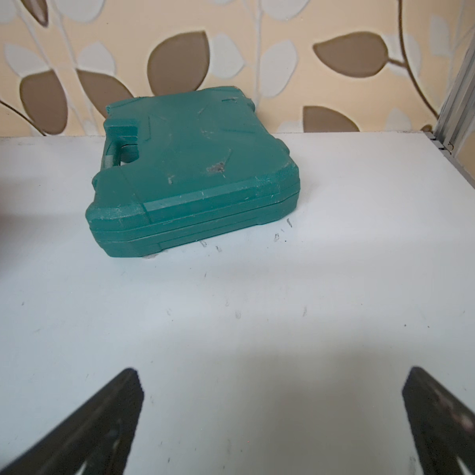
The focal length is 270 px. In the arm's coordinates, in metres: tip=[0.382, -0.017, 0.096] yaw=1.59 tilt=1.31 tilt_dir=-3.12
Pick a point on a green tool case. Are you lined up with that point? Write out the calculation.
Green tool case: pixel (195, 168)
Going straight down, the gripper lands at: (271, 449)
Gap right in the image ~ -0.074 m
Gap up in the image ~ 0.193 m
Image right, in the arm's axes = (cos(yaw), sin(yaw)) = (cos(1.59), sin(1.59)) = (-0.019, 1.000)
Image up, in the arm's axes = (-sin(yaw), cos(yaw)) = (-1.000, -0.019)
Move = gap right * image right + gap up * image up = -0.074 * (-0.019, 1.000) + 0.193 * (-1.000, -0.019) = (-0.192, -0.078) m
New position = tip + move = (0.382, -0.017) + (-0.192, -0.078) = (0.190, -0.095) m
Distance to move = sqrt((-0.192)**2 + (-0.078)**2) = 0.207 m
Lined up (within 0.02 m)? 0.207 >= 0.02, so no
